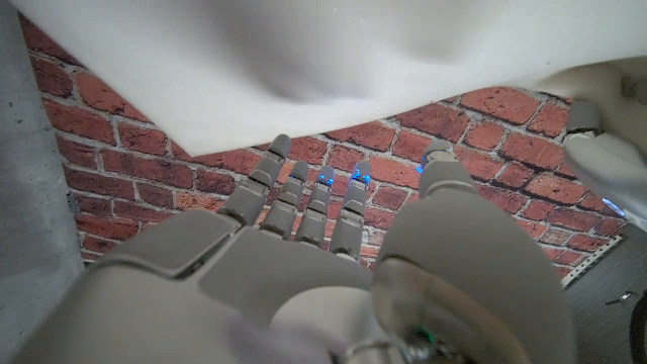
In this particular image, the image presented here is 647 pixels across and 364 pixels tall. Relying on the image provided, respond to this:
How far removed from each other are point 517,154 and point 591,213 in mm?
384

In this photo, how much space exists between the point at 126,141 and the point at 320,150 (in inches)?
17.40

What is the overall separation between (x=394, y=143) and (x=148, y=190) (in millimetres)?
643

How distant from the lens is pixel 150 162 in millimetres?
546

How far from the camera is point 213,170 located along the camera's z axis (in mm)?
561

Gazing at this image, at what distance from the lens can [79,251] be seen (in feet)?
2.106

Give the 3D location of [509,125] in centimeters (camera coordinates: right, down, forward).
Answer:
(40.9, -13.4, 50.8)

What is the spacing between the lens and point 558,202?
646mm

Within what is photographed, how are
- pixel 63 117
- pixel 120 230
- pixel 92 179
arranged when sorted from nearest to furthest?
pixel 63 117
pixel 92 179
pixel 120 230

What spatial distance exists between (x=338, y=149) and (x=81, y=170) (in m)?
0.635

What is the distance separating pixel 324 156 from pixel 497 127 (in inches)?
15.73

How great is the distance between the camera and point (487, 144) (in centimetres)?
53.1

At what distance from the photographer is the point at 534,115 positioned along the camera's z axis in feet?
1.632

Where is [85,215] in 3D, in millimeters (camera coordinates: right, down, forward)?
(-688, 68, 638)

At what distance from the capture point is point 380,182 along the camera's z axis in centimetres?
58.7

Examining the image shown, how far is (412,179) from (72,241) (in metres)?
0.934

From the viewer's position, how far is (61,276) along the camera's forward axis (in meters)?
0.598

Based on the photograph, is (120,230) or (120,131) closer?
(120,131)

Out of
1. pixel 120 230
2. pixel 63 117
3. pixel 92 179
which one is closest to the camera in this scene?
pixel 63 117

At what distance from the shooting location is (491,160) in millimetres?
557

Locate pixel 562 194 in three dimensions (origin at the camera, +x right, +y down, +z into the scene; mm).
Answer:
(655, 12, 628)

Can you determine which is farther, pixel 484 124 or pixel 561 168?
pixel 561 168
